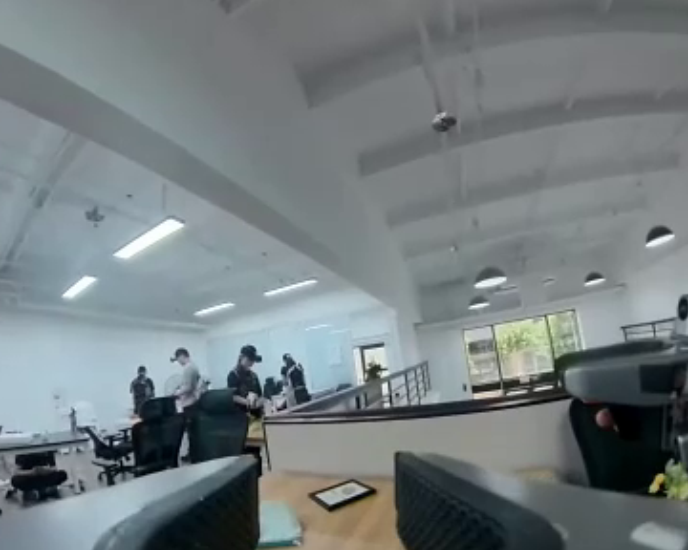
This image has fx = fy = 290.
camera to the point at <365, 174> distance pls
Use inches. Estimated at 158.6 inches.
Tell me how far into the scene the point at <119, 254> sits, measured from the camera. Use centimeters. Its depth is about 310.7 centimeters.
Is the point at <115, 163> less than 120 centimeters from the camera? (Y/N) N.
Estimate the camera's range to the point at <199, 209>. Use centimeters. Maybe 411.8 centimeters.
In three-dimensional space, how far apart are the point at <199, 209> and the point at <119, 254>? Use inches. My estimate is 55.0 inches.
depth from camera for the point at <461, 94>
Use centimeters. I'd estimate 301.1 centimeters.
